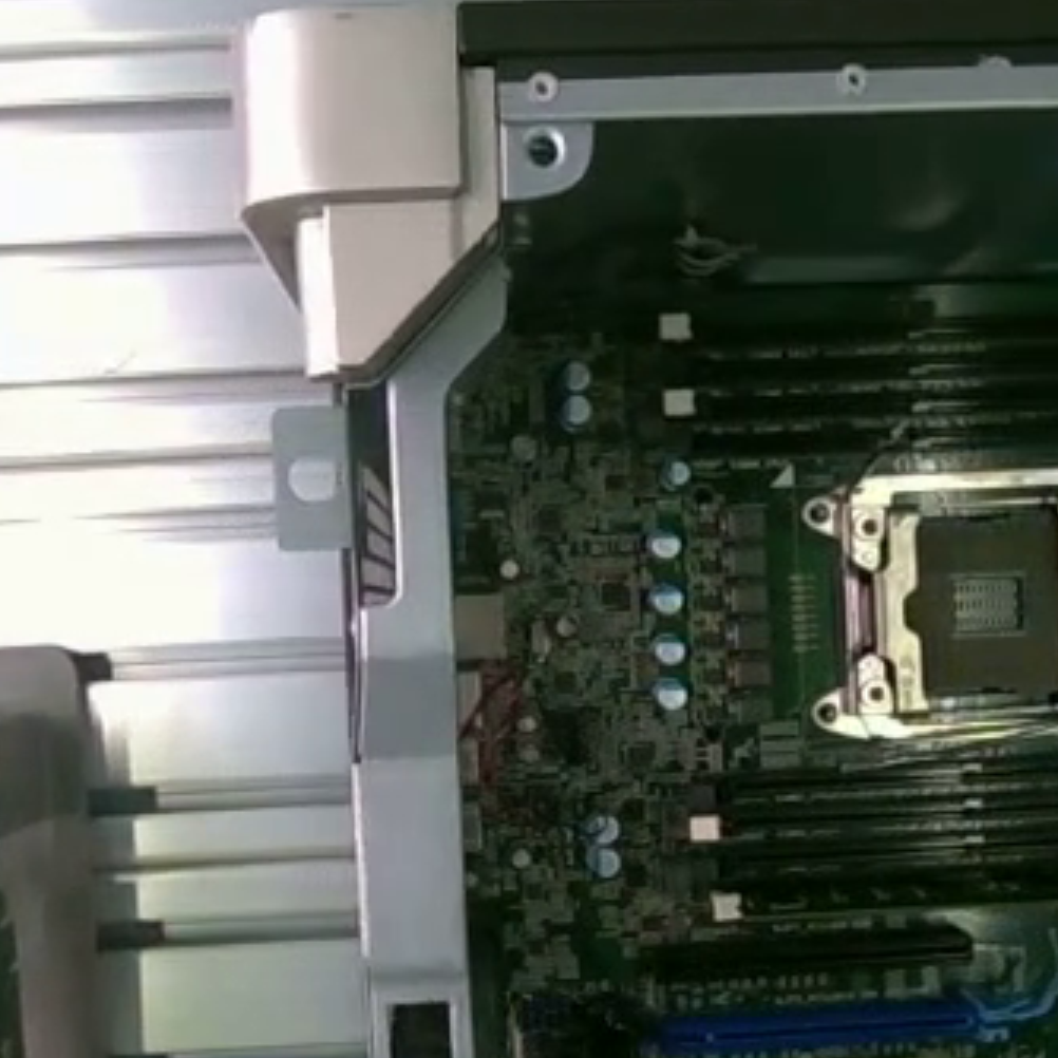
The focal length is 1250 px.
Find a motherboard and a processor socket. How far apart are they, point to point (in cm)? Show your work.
Motherboard: at (961, 666), depth ~ 35.0 cm
Processor socket: at (989, 581), depth ~ 35.0 cm
Offset across the image ~ 2.5 cm
Depth offset = 35.0 - 35.0 = 0.0 cm
Distance = sqrt(offset across the image**2 + depth offset**2) = sqrt(2.5**2 + 0.0**2) = 2.5 cm
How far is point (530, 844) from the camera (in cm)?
34.8
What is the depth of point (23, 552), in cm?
36.3
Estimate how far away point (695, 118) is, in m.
0.201
